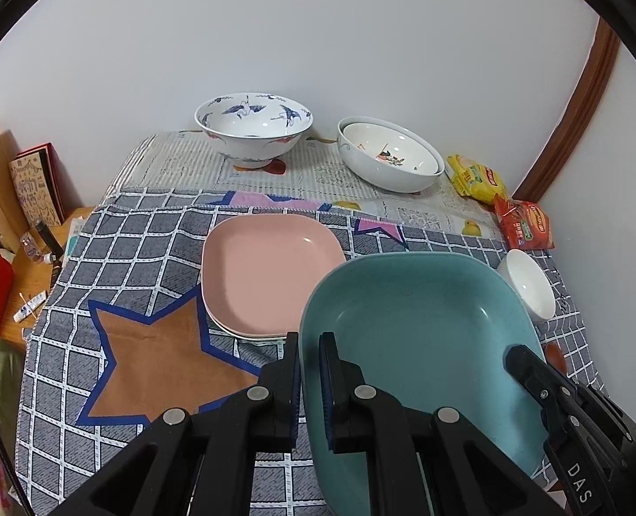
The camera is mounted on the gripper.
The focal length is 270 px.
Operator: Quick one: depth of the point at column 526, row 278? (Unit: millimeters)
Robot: The camera is 343 millimeters from the point at column 526, row 278.
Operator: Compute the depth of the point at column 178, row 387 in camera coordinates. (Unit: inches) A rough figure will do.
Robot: Somewhere near 7 inches.
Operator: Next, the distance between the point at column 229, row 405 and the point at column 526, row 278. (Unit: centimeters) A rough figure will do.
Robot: approx 46 centimeters
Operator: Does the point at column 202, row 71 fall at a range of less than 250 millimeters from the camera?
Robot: No
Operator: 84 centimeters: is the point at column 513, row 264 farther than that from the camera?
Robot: No
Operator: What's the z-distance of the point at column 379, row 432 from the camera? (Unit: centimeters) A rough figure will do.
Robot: The point at column 379, row 432 sits about 6 centimeters away.
